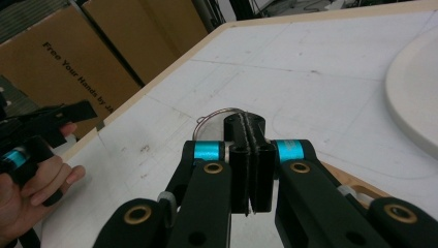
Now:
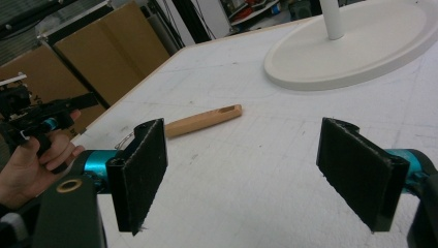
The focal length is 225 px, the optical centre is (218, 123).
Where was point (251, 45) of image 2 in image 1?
[340, 42]
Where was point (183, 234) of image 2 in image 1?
out of view
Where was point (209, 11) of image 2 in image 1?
out of view
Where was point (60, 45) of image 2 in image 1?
[88, 7]
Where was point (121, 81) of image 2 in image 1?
[150, 49]
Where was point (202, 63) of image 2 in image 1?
[256, 58]
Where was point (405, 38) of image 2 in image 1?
out of view
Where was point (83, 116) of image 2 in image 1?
[110, 84]
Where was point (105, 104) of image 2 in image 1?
[133, 74]
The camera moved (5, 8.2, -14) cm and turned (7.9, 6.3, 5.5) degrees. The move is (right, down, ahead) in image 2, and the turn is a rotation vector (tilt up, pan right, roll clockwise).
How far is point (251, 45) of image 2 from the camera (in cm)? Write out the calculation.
Same point in image 1: (340, 42)
Lens distortion: small
Without the rotation = (340, 42) rotated by (-7.9, -6.3, -5.5) degrees = (300, 69)
Parallax in x = 300 - 251 = 49 px
Pixels from centre = 300 - 218 = 82 px
Depth = (focal length * move right - pixels from centre * move ahead) / parallax = (225 * 5 - 82 * (-14)) / 49 = (1125 - (-1148)) / 49 = 2273 / 49 = 46.4 cm
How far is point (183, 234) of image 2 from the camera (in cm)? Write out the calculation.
Same point in image 1: out of view, so can't triangulate
Depth by eye ~ 19.6 cm
